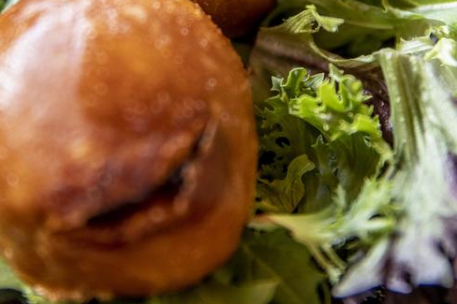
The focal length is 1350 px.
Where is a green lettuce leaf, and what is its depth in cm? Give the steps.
Position in the image: (325, 166)
Edge pixels: (304, 69), (340, 277)
Apparent span = √((340 − 304)² + (277 − 69)²) = 211 px
Physical span ≈ 3.7 cm
Depth = focal length × physical span / apparent span = 1350 × 3.7 / 211 = 23.7 cm
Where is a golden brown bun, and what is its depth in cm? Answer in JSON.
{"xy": [105, 139], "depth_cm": 20.6}
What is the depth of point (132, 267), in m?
0.209
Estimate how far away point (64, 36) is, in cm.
21.6
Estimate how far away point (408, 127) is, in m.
0.234
